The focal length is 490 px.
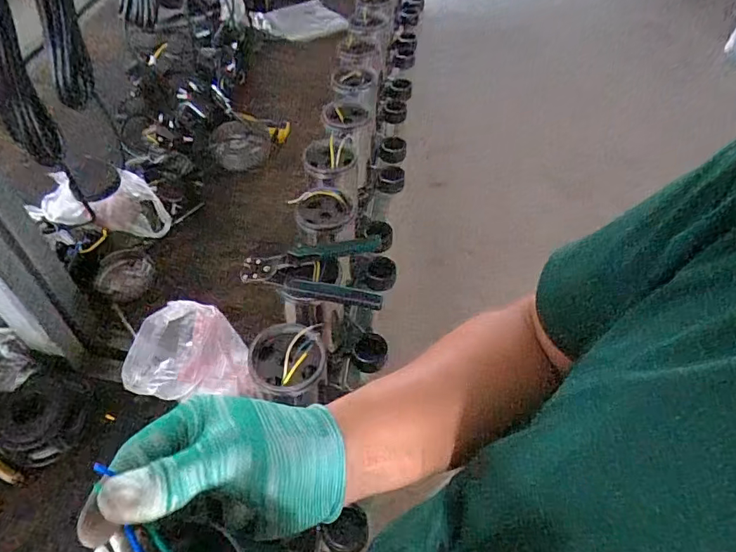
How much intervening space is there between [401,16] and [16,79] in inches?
44.33

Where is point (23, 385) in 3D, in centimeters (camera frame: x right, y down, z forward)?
(-47.5, 15.0, 63.4)

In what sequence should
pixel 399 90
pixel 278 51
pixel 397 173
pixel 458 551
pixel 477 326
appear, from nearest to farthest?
pixel 458 551 < pixel 477 326 < pixel 397 173 < pixel 399 90 < pixel 278 51

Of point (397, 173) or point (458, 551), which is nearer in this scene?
point (458, 551)

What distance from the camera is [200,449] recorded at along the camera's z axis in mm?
264

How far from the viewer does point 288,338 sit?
1.920 feet

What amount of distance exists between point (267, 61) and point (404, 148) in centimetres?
50.9

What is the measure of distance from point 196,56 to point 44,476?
0.951m

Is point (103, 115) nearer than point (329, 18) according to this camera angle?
Yes

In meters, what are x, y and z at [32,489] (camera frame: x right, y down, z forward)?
(-0.446, 0.284, 0.616)

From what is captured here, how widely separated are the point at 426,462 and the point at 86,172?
67.7 centimetres

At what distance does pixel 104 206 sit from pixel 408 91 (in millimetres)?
772

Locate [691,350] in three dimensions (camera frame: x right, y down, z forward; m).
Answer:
(0.141, 0.033, 0.233)

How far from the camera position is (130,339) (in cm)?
77.2

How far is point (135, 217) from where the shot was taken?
0.839 metres

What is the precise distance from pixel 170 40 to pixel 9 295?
31.46 inches

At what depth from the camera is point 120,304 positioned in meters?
0.796

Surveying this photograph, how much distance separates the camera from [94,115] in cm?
67.6

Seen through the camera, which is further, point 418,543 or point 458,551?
point 418,543

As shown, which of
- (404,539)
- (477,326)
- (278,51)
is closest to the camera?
(477,326)

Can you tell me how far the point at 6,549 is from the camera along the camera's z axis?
0.571 meters

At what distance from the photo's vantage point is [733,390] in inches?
8.36

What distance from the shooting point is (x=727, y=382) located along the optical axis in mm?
215
